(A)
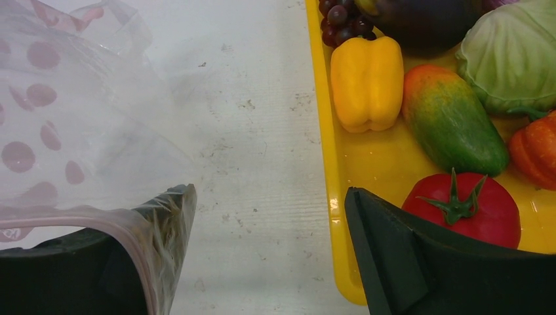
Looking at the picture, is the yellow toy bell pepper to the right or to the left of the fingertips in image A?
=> right
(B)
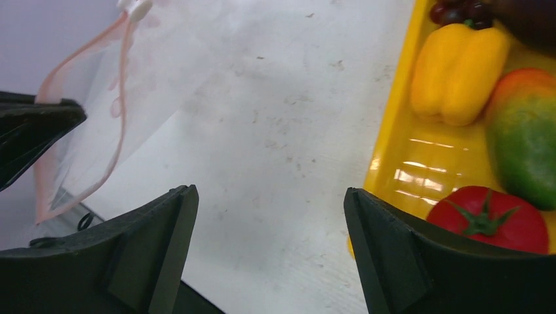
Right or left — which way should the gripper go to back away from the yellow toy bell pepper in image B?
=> left
